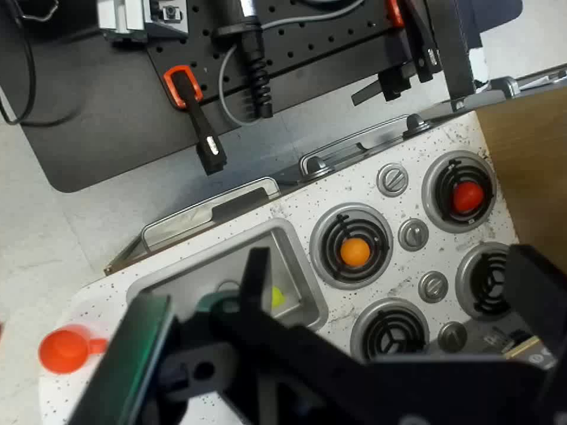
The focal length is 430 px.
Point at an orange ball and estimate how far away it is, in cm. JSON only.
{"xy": [355, 248], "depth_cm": 61.3}
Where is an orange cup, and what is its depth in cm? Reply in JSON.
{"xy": [69, 344], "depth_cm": 54.5}
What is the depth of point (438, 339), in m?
0.70
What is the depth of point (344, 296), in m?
0.66
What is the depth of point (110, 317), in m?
0.59
